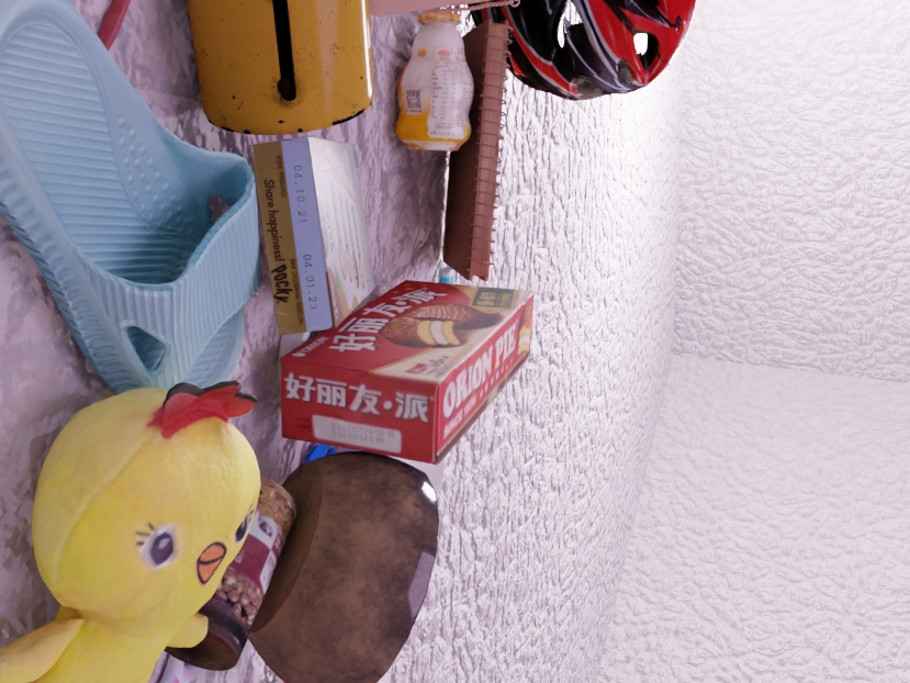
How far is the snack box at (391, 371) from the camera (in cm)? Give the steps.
Endpoints: (281, 357), (527, 357)
True span ~ 18.0 cm
Span in pixels = 527 - 281 = 246 px
Focal length ~ 1010 px
Depth = focal length * true span / span in pixels = 1010 * 18.0 / 246 = 73.9 cm
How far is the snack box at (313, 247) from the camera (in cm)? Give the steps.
Endpoints: (295, 137), (327, 329)
True span ~ 11.9 cm
Span in pixels = sqrt((327 - 295)**2 + (329 - 137)**2) = 195 px
Depth = focal length * true span / span in pixels = 1010 * 11.9 / 195 = 61.6 cm
